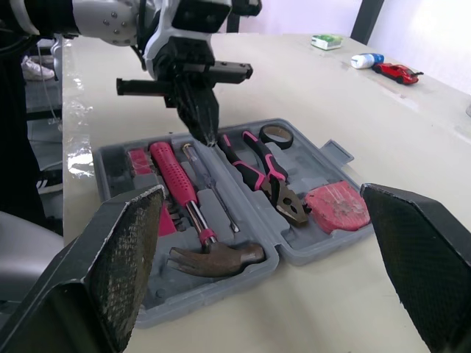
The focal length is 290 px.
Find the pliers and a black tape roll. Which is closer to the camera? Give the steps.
Pliers: pixel (283, 198), depth ≈ 28.0 cm
Black tape roll: pixel (277, 130), depth ≈ 37.6 cm
Compare the depths: 28.0 < 37.6
Closer to the camera: pliers
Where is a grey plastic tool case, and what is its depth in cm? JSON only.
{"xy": [175, 293], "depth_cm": 20.6}
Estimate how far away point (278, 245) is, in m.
0.243
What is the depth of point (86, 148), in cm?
34.0
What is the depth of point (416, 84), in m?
0.633
